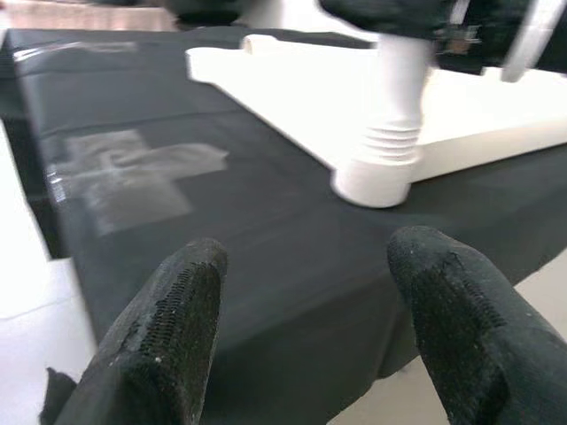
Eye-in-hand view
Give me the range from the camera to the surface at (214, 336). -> About 86 mm.
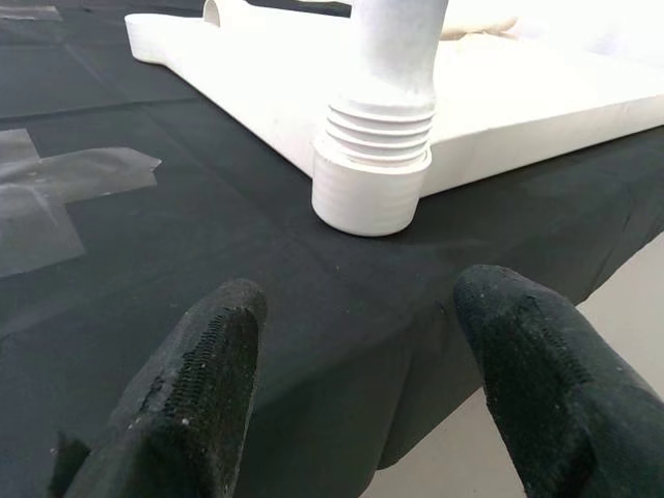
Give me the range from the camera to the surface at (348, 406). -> About 159 mm.
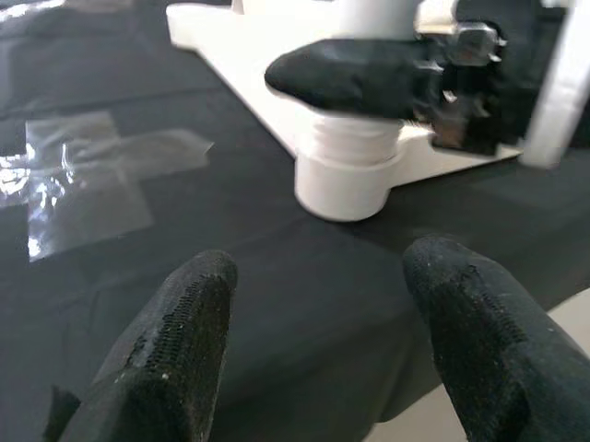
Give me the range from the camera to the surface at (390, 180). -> About 209 mm.
